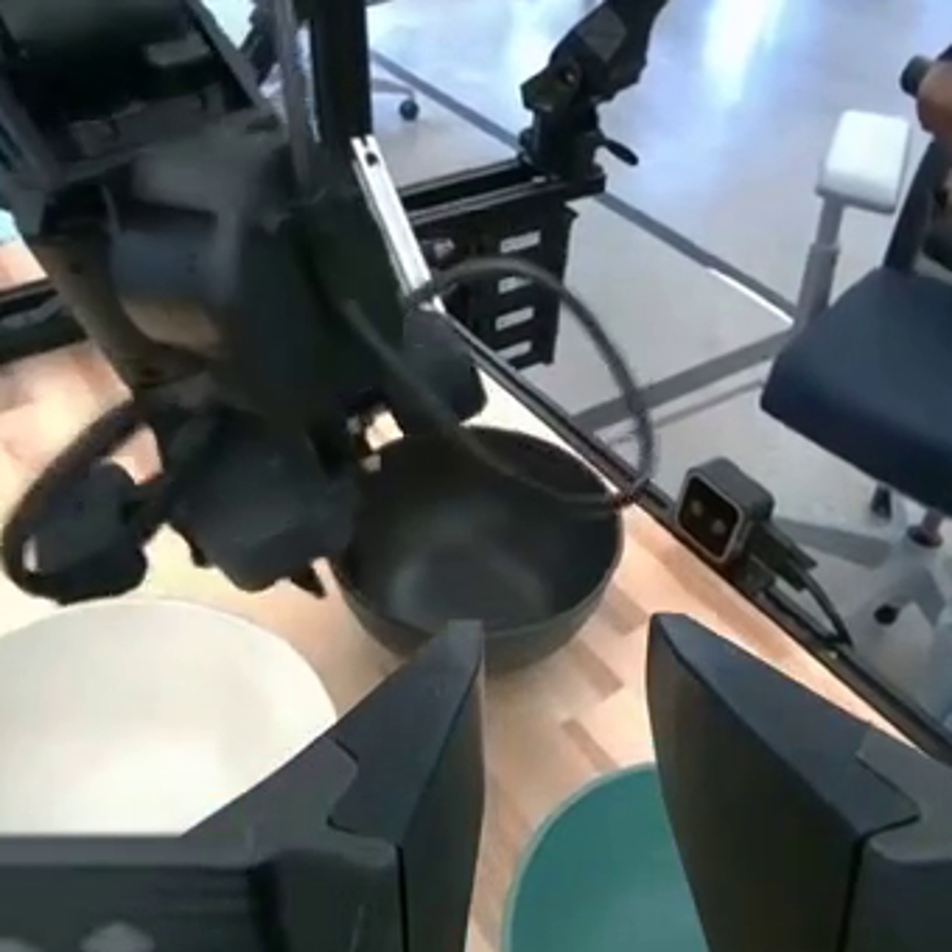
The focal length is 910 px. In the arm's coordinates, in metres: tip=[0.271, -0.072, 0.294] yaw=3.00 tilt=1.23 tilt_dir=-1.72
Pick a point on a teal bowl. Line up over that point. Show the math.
Teal bowl: pixel (603, 925)
Where the gripper would land: below the picture
Gap right in the picture ≈ 0.039 m
Gap up in the picture ≈ 0.100 m
Picture right, in the arm's axes = (cos(yaw), sin(yaw)) = (cos(3.00), sin(3.00)) = (-0.990, 0.141)
Picture up, in the arm's axes = (-sin(yaw), cos(yaw)) = (-0.141, -0.990)
Move = gap right * picture right + gap up * picture up = 0.039 * (-0.990, 0.141) + 0.100 * (-0.141, -0.990) = (-0.053, -0.094) m
Target = tip + move = (0.271, -0.072) + (-0.053, -0.094) = (0.218, -0.166) m
Distance to move = sqrt((-0.053)^2 + (-0.094)^2) = 0.108 m
Lined up already (within 0.02 m)? 0.108 >= 0.02, so no
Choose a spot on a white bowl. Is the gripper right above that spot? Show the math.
White bowl: pixel (107, 723)
Where the gripper would land: below the picture
Gap right in the picture ≈ -0.154 m
Gap up in the picture ≈ 0.142 m
Picture right, in the arm's axes = (cos(yaw), sin(yaw)) = (cos(3.00), sin(3.00)) = (-0.990, 0.141)
Picture up, in the arm's axes = (-sin(yaw), cos(yaw)) = (-0.141, -0.990)
Move = gap right * picture right + gap up * picture up = -0.154 * (-0.990, 0.141) + 0.142 * (-0.141, -0.990) = (0.132, -0.162) m
Target = tip + move = (0.271, -0.072) + (0.132, -0.162) = (0.403, -0.234) m
Distance to move = sqrt(0.132^2 + (-0.162)^2) = 0.209 m
Lined up (within 0.02 m)? 0.209 >= 0.02, so no
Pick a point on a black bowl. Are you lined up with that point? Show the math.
Black bowl: pixel (474, 550)
Where the gripper would land: below the picture
Gap right in the picture ≈ -0.013 m
Gap up in the picture ≈ 0.306 m
Picture right, in the arm's axes = (cos(yaw), sin(yaw)) = (cos(3.00), sin(3.00)) = (-0.990, 0.141)
Picture up, in the arm's axes = (-sin(yaw), cos(yaw)) = (-0.141, -0.990)
Move = gap right * picture right + gap up * picture up = -0.013 * (-0.990, 0.141) + 0.306 * (-0.141, -0.990) = (-0.030, -0.305) m
Target = tip + move = (0.271, -0.072) + (-0.030, -0.305) = (0.241, -0.377) m
Distance to move = sqrt((-0.030)^2 + (-0.305)^2) = 0.306 m
Lined up (within 0.02 m)? 0.306 >= 0.02, so no
